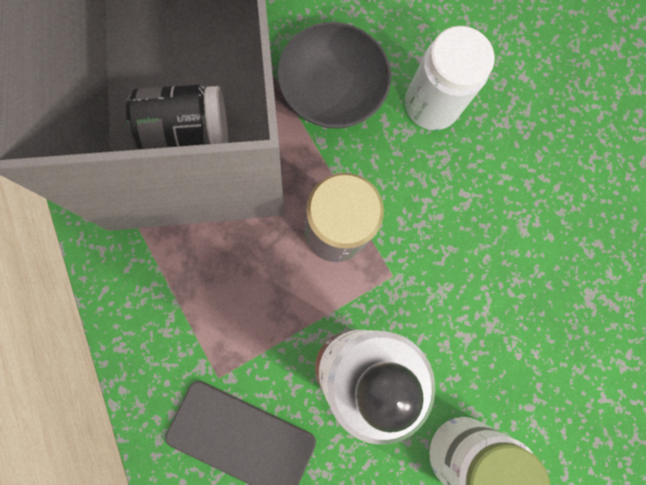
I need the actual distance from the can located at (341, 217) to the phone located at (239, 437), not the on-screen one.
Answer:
26.1 centimeters
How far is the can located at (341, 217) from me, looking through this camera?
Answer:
45.6 centimeters
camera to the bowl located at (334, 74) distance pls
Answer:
59.5 centimeters
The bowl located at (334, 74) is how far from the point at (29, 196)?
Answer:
97.5 centimeters
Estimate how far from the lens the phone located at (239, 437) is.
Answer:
51.3 centimeters
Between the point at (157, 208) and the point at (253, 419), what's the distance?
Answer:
24.3 centimeters
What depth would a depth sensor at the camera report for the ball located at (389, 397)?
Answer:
28.3 centimeters
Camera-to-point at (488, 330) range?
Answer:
55.7 centimeters
